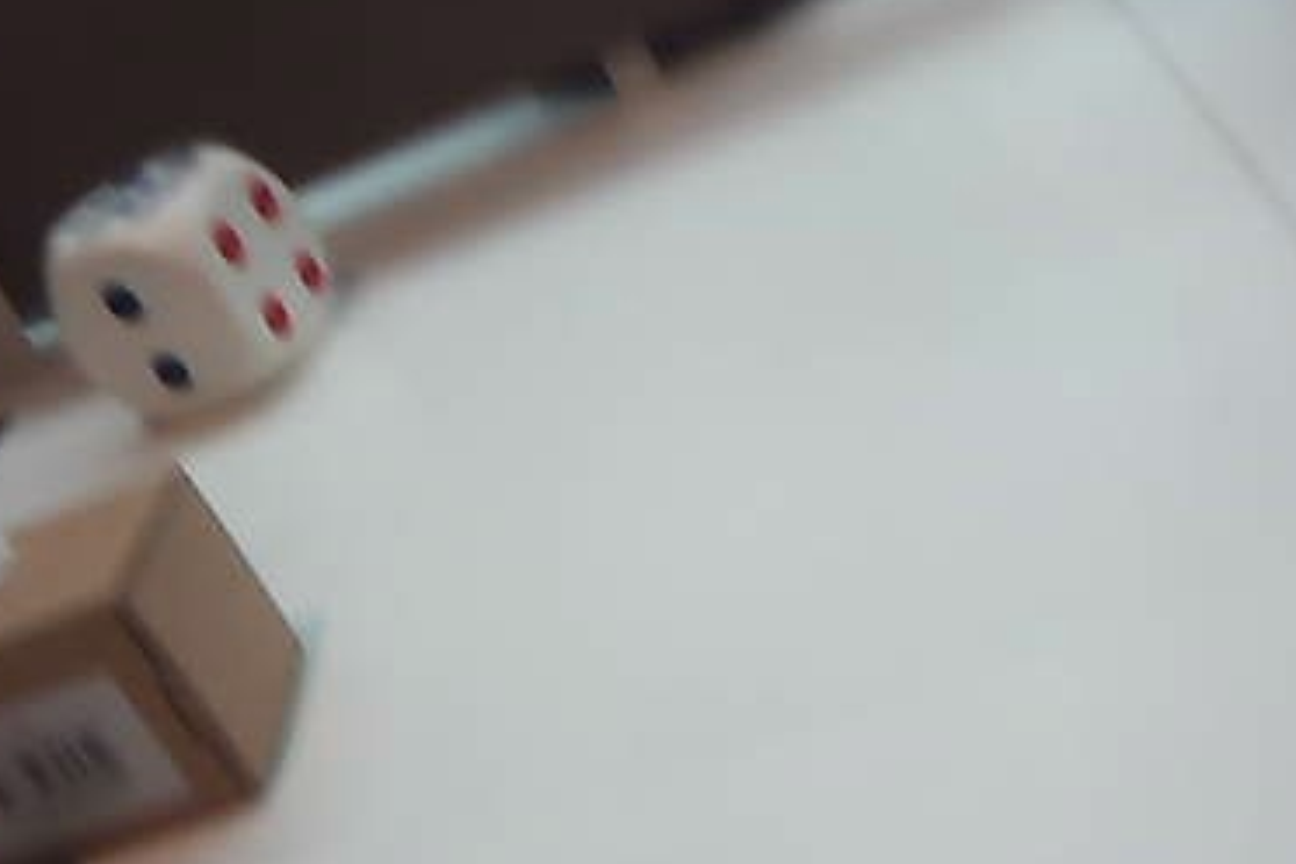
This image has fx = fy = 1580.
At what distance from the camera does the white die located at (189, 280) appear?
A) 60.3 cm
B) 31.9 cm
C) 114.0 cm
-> A
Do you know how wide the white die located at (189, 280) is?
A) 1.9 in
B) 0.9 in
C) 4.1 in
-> C
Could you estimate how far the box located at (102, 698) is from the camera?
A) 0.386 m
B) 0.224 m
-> A
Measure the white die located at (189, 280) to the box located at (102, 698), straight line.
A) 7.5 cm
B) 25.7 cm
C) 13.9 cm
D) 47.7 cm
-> B
